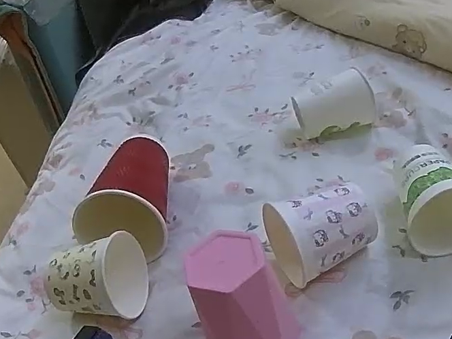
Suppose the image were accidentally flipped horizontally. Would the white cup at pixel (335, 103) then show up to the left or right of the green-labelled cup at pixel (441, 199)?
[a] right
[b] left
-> a
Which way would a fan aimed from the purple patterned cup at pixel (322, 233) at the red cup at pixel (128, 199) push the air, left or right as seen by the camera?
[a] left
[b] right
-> a
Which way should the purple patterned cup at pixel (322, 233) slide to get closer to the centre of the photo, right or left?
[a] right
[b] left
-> b
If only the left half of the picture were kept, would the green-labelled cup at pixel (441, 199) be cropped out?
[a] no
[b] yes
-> b
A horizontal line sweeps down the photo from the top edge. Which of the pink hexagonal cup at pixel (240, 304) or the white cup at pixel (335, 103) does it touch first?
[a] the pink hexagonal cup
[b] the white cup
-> b
